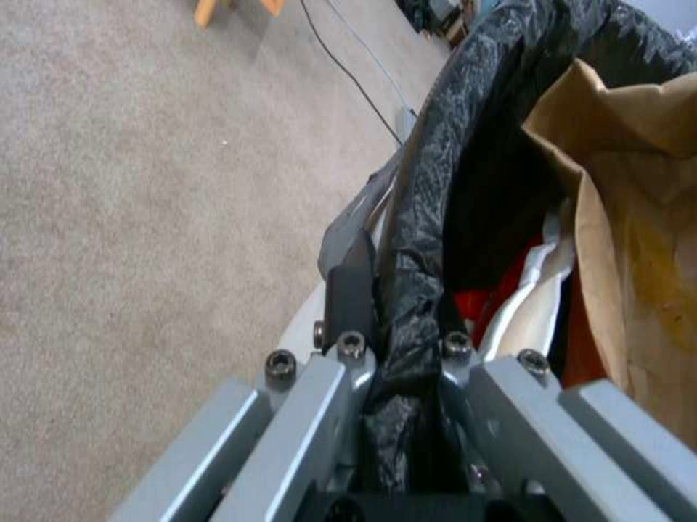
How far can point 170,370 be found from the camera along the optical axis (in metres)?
0.492

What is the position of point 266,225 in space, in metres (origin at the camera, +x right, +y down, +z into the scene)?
(-0.173, -0.055, 0.742)

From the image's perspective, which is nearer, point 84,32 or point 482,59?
point 482,59

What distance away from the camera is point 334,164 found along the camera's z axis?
1035mm

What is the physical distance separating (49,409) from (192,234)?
0.280 m

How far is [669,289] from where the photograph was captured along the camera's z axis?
137 millimetres

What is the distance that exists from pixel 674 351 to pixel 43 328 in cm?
56.6

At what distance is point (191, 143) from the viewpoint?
0.696 metres

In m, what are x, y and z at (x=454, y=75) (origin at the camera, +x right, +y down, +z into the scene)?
(0.031, -0.041, 0.103)

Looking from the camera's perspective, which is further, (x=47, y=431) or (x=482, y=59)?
(x=47, y=431)

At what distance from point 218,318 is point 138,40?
486 mm

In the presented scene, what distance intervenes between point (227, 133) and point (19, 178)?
0.382m

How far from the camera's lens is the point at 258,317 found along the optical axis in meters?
0.630

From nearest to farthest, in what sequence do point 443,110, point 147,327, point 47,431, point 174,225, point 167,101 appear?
point 443,110, point 47,431, point 147,327, point 174,225, point 167,101

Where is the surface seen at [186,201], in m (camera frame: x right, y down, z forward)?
(-0.292, -0.080, 0.631)

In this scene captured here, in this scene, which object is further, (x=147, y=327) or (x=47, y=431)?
(x=147, y=327)

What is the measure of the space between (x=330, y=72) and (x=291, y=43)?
17.7 centimetres

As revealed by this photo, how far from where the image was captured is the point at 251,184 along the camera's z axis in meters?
0.763

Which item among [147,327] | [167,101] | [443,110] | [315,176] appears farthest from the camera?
[315,176]

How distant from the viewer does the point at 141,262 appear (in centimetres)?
53.0

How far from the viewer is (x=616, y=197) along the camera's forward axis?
0.150 meters

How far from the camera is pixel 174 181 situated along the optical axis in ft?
2.072

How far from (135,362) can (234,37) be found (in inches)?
29.71
